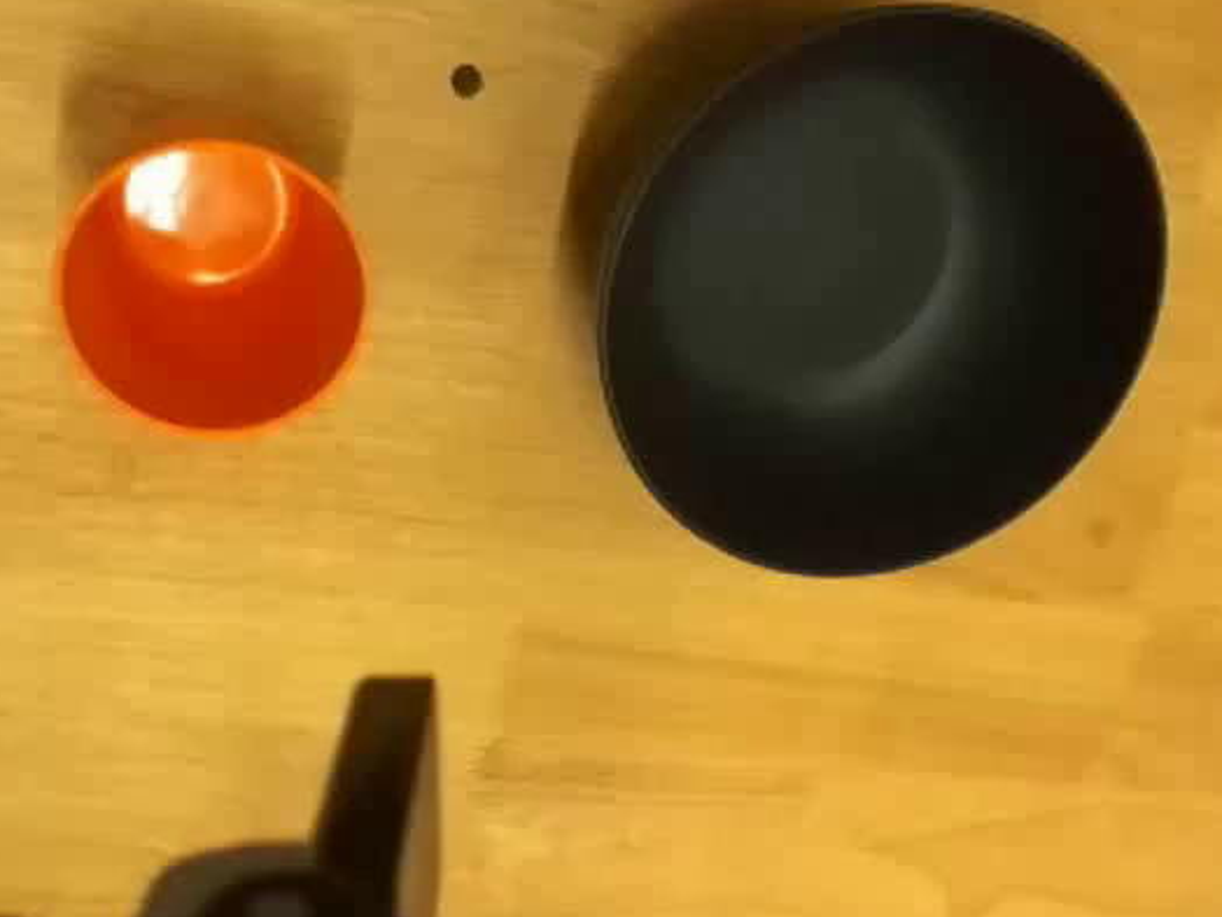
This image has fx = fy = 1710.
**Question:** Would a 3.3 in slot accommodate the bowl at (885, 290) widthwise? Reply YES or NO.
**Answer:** NO.

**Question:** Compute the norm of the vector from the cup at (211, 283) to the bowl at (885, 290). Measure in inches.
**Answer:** Somewhere around 8.5 in.

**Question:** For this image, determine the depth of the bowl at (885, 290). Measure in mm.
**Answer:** 559 mm from the camera.

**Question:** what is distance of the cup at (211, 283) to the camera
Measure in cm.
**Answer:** Looks like 50.5 cm.

